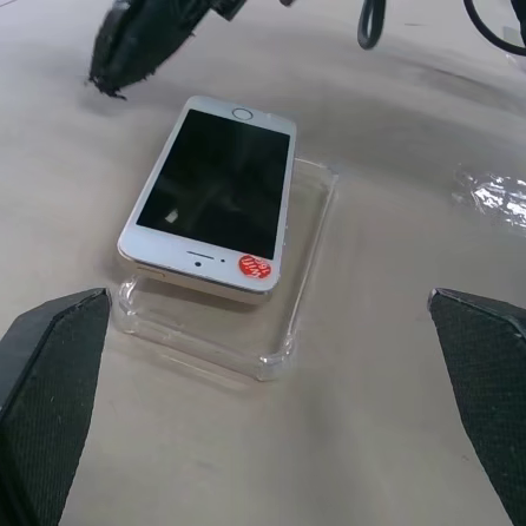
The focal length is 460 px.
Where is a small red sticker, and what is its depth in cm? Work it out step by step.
Position in the image: (254, 267)
Edge pixels: (238, 260), (269, 275)
Apparent span = sqrt((269 - 238)**2 + (275 - 260)**2) = 34 px
Actual span ~ 1.2 cm
Distance from the camera = focal length * actual span / apparent span = 460 * 1.2 / 34 = 16.2 cm
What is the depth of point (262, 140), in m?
0.213
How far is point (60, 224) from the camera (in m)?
0.174
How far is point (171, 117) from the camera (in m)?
0.236
